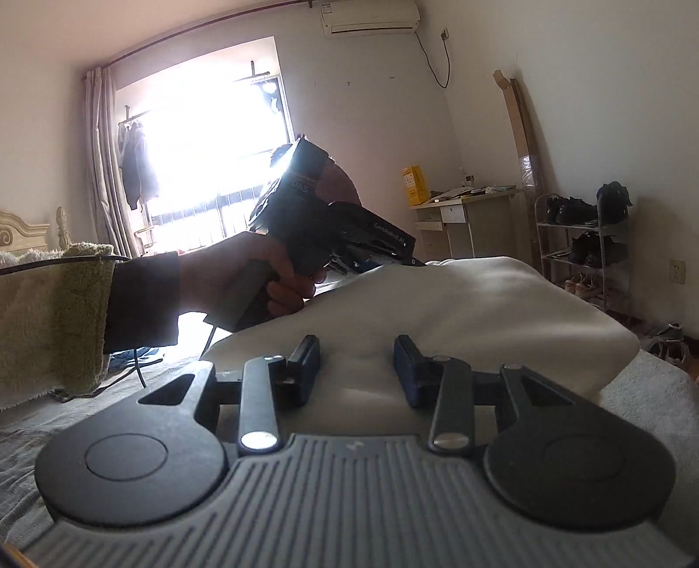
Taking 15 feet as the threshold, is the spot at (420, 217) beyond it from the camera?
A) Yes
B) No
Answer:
B
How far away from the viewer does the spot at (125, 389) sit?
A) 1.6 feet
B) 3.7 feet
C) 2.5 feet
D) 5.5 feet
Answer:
A
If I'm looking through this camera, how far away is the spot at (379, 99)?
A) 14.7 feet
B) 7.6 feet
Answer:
B
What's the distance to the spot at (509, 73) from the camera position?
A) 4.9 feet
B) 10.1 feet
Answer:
A
